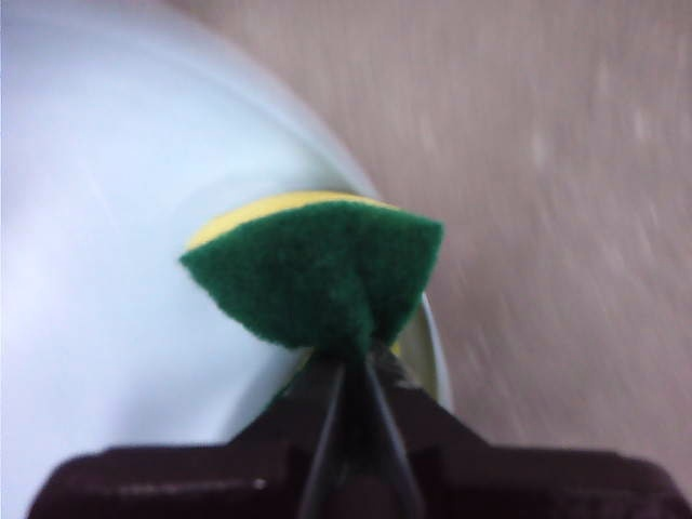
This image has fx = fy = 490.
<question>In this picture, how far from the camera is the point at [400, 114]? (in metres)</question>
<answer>0.299 metres</answer>
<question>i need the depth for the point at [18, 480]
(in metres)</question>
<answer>0.200 metres</answer>
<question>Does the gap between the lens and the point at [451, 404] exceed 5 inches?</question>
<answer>yes</answer>
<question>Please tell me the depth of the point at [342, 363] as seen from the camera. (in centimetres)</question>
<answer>11.4 centimetres</answer>
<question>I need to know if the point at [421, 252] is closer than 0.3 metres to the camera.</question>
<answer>yes</answer>
